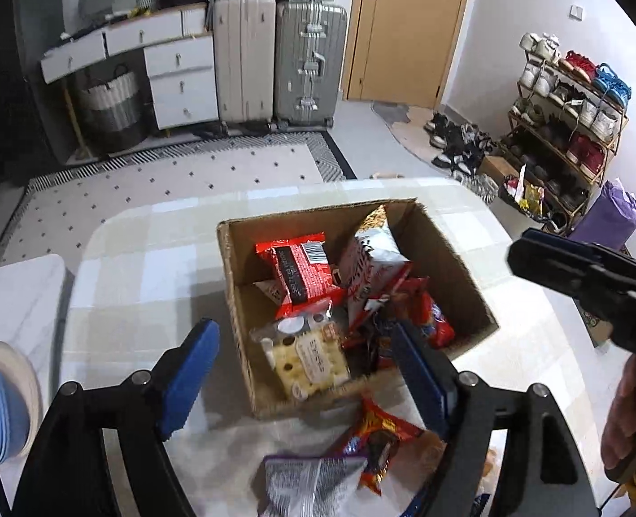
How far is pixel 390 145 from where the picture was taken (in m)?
1.858

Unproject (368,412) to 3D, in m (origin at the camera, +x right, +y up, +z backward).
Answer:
(0.054, -0.162, -0.254)

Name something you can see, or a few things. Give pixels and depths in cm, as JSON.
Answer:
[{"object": "box", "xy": [457, 263], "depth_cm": 25.9}]

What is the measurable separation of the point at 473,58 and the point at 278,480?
143.60 inches

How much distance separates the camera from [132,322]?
0.941 ft

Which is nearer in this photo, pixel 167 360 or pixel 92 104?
pixel 167 360

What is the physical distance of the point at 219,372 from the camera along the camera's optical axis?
27.1 centimetres

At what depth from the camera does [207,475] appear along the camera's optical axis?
0.641 feet

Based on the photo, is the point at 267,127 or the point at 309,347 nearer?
the point at 309,347

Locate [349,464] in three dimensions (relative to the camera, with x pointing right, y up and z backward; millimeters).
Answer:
(32, -194, -204)

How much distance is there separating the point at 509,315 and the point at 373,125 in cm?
209.9

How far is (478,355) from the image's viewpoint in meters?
0.313

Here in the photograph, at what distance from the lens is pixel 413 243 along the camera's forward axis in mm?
316

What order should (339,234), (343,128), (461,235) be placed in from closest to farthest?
(339,234) < (461,235) < (343,128)

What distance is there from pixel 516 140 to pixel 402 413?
2.470 m

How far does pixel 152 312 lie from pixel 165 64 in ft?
5.483

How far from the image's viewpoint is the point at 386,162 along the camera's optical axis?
5.435 feet

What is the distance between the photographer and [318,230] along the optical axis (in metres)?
0.291
